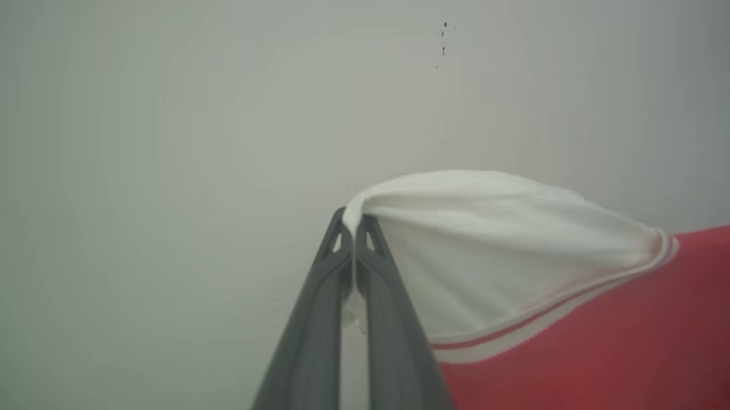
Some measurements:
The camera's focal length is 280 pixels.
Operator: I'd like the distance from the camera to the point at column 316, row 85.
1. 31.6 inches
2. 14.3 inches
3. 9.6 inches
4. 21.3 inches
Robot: 2
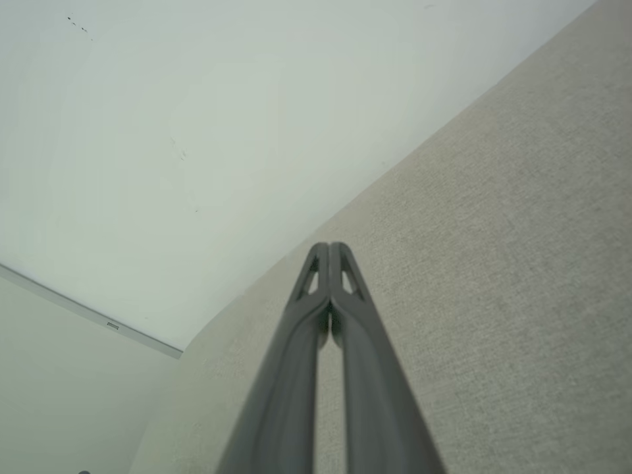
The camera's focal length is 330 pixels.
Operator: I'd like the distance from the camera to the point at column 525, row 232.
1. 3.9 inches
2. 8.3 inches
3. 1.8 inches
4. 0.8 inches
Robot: 2
